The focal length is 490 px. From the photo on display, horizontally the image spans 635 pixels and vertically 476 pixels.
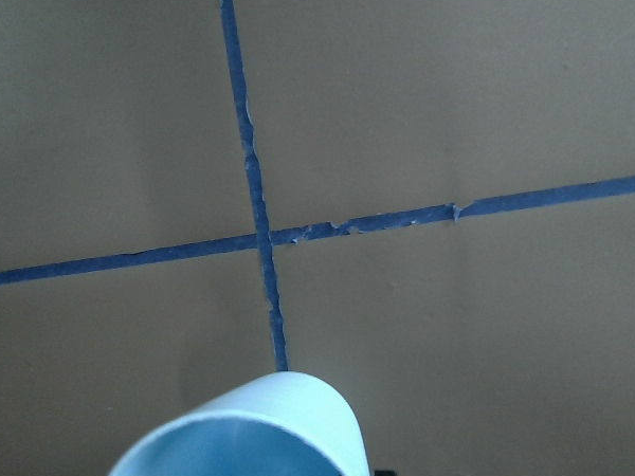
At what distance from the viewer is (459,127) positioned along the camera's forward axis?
0.988 feet

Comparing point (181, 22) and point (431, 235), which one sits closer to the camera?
point (431, 235)

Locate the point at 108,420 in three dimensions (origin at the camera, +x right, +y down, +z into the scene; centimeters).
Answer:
(-15.2, 13.3, 35.9)

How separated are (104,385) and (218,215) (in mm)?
153

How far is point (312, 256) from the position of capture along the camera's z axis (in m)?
0.323

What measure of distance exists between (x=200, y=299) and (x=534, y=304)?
218 millimetres

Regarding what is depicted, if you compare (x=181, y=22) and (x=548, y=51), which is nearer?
(x=548, y=51)

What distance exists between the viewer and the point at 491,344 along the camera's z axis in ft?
0.989

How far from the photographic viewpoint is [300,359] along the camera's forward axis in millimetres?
327

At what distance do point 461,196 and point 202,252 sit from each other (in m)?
0.177

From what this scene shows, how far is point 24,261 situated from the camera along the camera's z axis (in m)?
0.369

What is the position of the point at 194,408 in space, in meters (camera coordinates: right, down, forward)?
(-0.086, 0.119, 0.344)

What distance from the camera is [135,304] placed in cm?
35.1

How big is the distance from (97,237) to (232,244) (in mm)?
103

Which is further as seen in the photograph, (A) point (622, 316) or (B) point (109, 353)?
(B) point (109, 353)

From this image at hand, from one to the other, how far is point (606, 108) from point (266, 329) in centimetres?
25.1

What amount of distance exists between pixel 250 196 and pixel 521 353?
0.200 m

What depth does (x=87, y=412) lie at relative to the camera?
36.3cm

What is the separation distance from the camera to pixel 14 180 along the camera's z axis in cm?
36.9

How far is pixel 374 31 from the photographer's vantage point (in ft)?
1.017

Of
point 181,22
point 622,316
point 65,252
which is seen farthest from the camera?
point 65,252

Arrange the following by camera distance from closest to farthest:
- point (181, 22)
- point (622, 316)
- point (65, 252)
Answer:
1. point (622, 316)
2. point (181, 22)
3. point (65, 252)

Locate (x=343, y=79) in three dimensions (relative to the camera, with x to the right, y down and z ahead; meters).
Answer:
(0.017, -0.102, 0.315)
